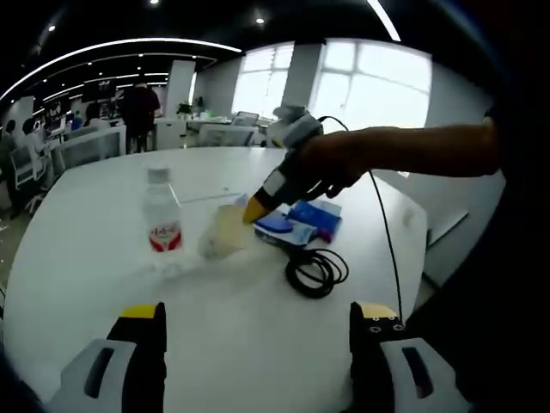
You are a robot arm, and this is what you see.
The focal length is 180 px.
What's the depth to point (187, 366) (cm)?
Approx. 15.6 cm.
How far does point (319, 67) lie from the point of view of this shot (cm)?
Approx. 228.0 cm.
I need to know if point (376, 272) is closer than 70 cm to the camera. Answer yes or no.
Yes.
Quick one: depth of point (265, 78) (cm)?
Approx. 329.1 cm.
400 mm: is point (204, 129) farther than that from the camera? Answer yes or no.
Yes.
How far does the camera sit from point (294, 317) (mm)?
Approx. 249 mm.
